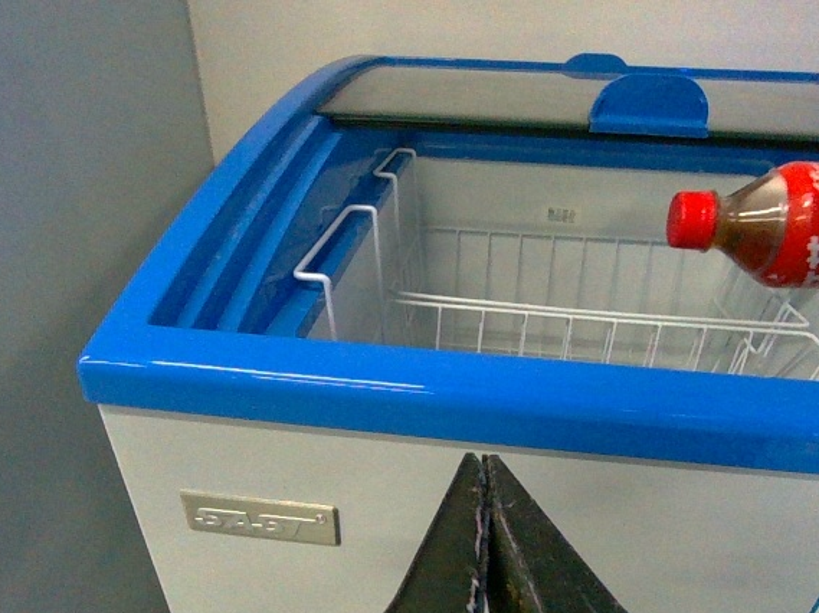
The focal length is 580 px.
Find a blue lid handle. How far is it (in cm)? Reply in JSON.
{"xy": [652, 104], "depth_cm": 39.2}
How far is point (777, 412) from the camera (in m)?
0.20
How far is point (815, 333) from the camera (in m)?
0.51
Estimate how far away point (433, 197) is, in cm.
70.4
